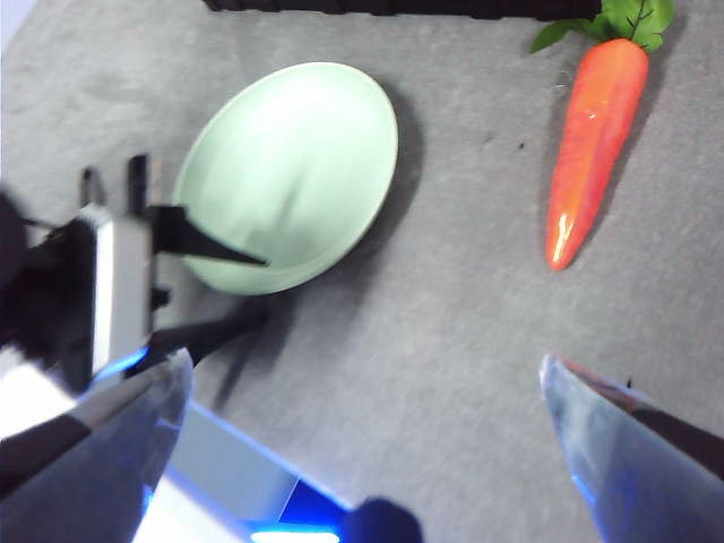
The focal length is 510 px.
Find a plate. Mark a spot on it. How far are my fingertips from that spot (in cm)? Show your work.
Where the fingertips would meet: pixel (370, 368), depth ≈ 13.4 cm
Plate: pixel (295, 157), depth ≈ 42.6 cm
Forward = object depth - fingertip depth = 42.6 - 13.4 = 29.2 cm
Right of the fingertips ≈ -6.3 cm
Down from the fingertips ≈ -12.0 cm
Distance = √(forward² + right² + down²) = √(29.2² + (-6.3)² + (-12.0)²) = 32.2 cm
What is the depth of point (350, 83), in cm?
40.1
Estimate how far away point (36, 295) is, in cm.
24.2
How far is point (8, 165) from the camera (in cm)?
61.2
